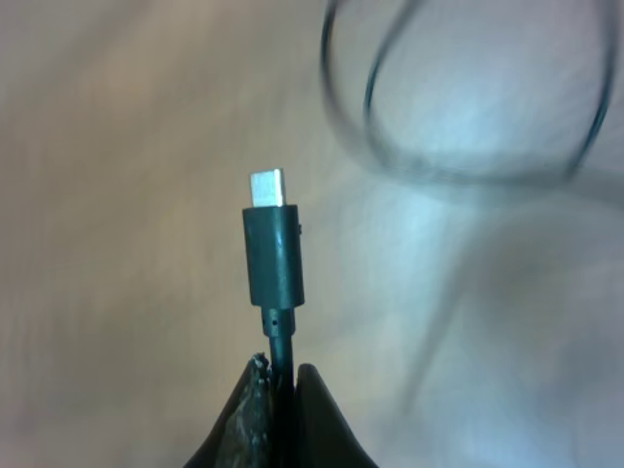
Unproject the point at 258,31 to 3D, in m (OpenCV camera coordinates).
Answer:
(-0.047, -0.176, 0.364)

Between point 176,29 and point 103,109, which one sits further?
point 103,109

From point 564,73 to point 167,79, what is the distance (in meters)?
0.332

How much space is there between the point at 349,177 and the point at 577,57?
171 mm

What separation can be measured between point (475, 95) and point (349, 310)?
7.32 inches

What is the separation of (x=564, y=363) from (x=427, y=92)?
0.212 m

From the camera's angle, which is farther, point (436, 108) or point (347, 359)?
point (347, 359)

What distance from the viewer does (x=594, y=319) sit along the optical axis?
284mm

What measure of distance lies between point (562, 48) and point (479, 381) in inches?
9.29

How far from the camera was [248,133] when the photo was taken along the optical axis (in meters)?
0.370

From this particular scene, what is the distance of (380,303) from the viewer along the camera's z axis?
1.096 feet

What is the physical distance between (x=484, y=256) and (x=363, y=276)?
90 mm

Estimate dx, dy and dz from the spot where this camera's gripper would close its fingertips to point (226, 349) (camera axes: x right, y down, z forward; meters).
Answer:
(-0.074, 0.072, 0.291)

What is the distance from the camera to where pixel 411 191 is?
0.322 meters

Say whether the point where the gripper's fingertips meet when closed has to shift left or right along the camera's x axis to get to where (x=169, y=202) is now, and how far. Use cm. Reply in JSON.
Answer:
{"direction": "left", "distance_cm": 13.4}

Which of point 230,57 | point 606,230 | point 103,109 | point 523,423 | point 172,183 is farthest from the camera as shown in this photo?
point 103,109

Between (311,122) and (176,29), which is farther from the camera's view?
(176,29)

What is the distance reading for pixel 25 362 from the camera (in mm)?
488

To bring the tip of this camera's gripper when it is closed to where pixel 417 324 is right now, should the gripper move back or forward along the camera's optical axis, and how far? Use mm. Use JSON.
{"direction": "forward", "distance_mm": 230}

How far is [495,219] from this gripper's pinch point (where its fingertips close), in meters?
0.251

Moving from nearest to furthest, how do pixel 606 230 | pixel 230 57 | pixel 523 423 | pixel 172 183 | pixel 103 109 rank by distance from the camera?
pixel 606 230
pixel 523 423
pixel 230 57
pixel 172 183
pixel 103 109

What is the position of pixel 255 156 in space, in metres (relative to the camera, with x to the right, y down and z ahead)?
(-0.050, -0.068, 0.368)

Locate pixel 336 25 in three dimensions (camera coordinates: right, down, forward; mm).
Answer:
(19, -168, 338)

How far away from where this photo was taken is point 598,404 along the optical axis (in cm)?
28.5

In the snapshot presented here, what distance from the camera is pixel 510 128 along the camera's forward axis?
0.976ft

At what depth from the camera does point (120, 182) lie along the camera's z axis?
0.425 m

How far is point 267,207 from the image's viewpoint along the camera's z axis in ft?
0.275
